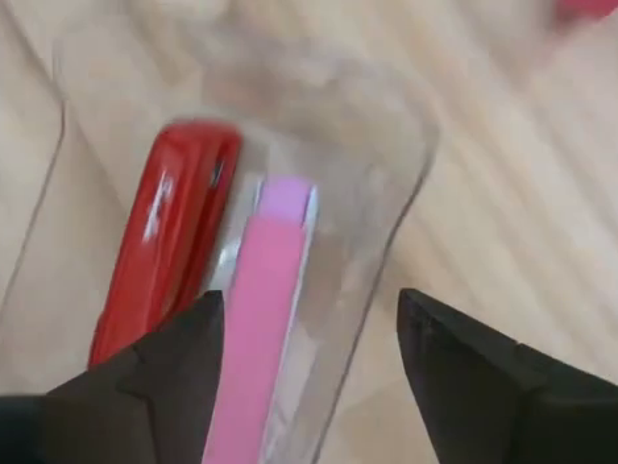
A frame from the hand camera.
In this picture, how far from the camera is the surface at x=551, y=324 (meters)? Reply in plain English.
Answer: The distance from the camera to the surface at x=551, y=324 is 0.275 m.
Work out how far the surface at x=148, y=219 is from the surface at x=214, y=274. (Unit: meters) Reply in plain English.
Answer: The vector from the surface at x=148, y=219 to the surface at x=214, y=274 has a length of 0.074 m.
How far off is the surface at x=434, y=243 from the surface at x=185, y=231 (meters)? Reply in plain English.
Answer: Taking depth into account, the surface at x=185, y=231 and the surface at x=434, y=243 are 0.155 m apart.
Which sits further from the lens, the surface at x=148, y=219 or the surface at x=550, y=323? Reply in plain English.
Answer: Given the surface at x=550, y=323 and the surface at x=148, y=219, the farther one from the lens is the surface at x=550, y=323.
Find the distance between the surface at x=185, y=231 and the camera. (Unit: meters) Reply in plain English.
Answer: The depth of the surface at x=185, y=231 is 0.226 m.
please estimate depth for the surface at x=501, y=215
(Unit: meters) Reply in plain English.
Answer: The surface at x=501, y=215 is at a depth of 0.278 m.
